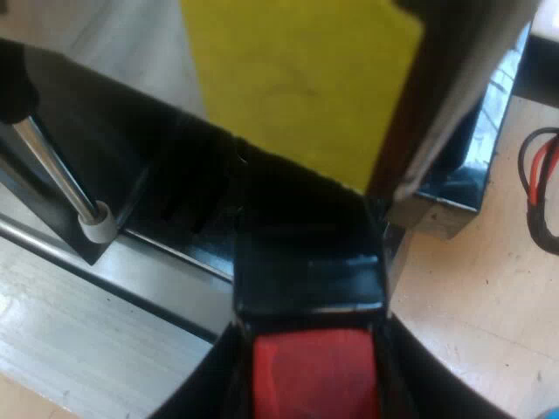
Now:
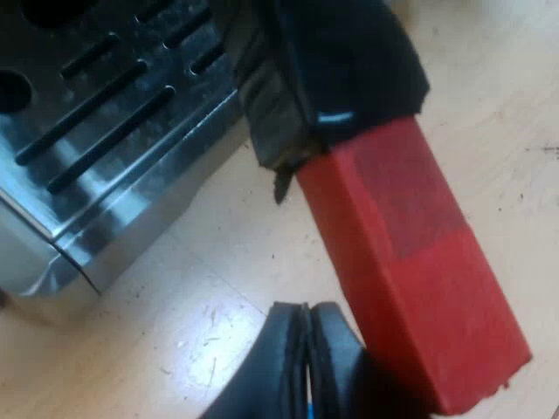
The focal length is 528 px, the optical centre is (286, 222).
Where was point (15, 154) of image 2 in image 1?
hidden
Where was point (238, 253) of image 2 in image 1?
[465, 289]
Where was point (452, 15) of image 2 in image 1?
out of view
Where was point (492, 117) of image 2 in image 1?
out of view
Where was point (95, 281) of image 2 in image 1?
hidden
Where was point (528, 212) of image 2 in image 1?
out of view
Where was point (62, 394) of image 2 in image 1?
out of view
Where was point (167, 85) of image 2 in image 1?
hidden
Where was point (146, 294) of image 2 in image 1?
hidden
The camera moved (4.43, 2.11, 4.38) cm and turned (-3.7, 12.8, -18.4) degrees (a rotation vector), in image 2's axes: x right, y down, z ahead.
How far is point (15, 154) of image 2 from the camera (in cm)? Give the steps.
Same point in image 1: hidden, so can't triangulate
Depth by eye ≈ 19.7 cm
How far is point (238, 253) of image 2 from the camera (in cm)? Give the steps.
Same point in image 1: (465, 289)
Lens distortion: small
Without the rotation = (465, 289) rotated by (3.7, -12.8, 18.4) degrees = (319, 285)
Parallax in x = 319 − 238 = 81 px
Pixels from centre = 319 − 286 = 33 px
Depth = (focal length × move right − pixels from centre × move ahead) / parallax = (528 × 4.43 − 33 × 4.38) / 81 = (2339.04 − 144.54) / 81 = 2194.5 / 81 = 27.1 cm
